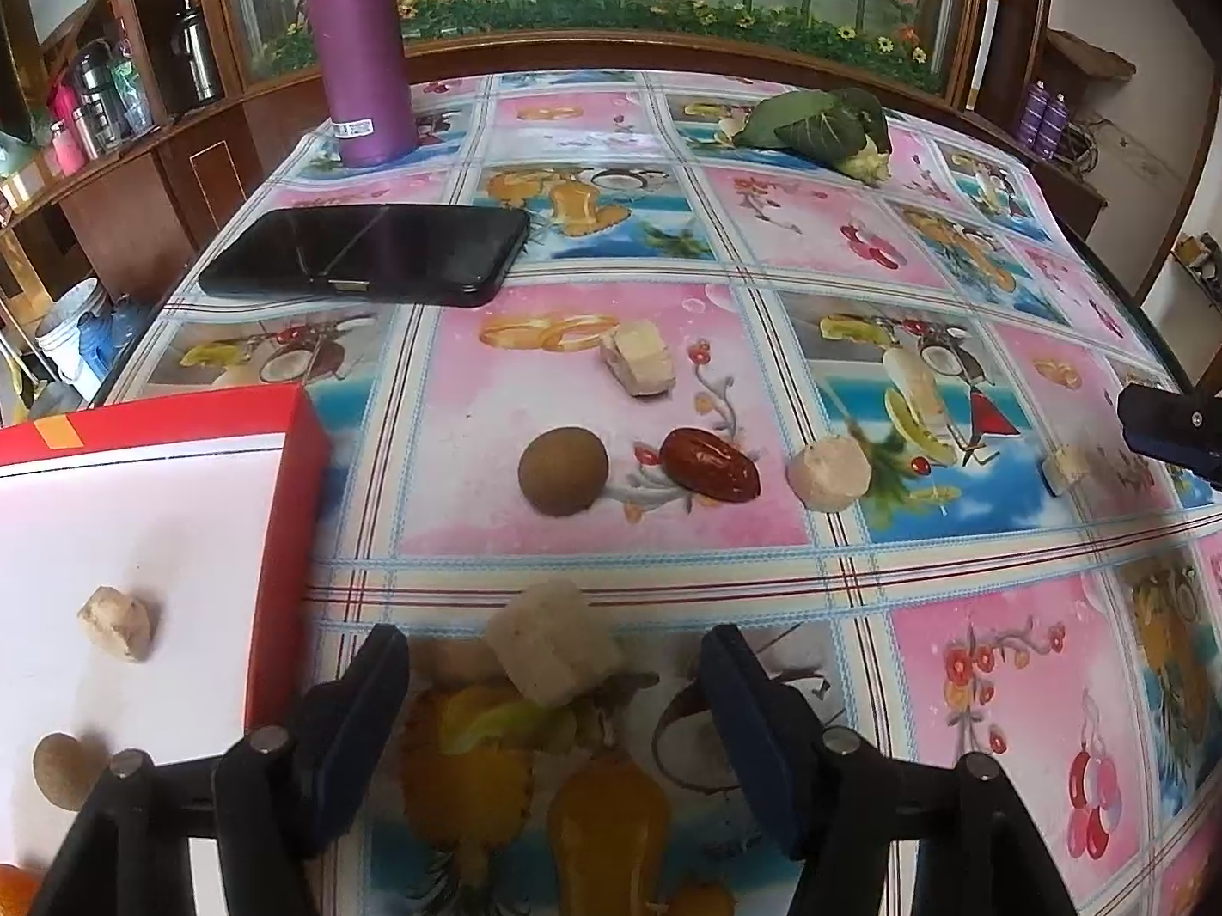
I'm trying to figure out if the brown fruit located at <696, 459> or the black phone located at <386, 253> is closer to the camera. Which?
The brown fruit.

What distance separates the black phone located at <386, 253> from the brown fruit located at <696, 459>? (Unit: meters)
0.17 m.

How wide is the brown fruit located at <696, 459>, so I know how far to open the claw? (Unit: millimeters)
17 mm.

